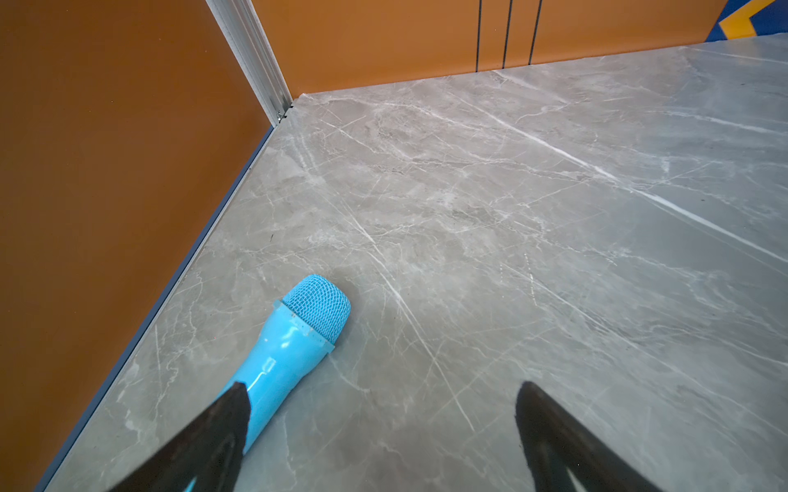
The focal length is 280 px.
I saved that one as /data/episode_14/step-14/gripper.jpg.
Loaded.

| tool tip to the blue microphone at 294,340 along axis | 62 mm |
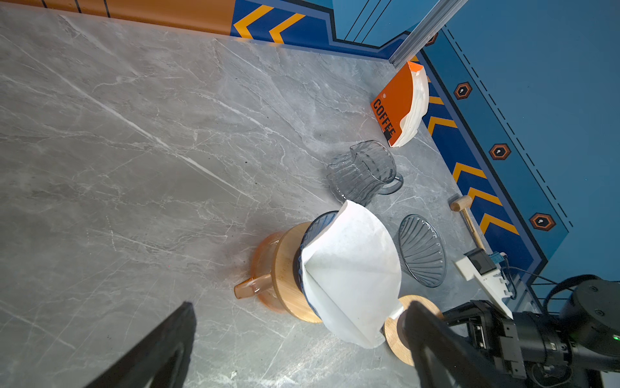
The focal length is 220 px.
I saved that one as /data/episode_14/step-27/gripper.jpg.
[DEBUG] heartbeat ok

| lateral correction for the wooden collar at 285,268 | Left |
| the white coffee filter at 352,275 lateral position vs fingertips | Right 54 mm |
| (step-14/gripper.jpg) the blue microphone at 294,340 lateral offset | Left 53 mm |
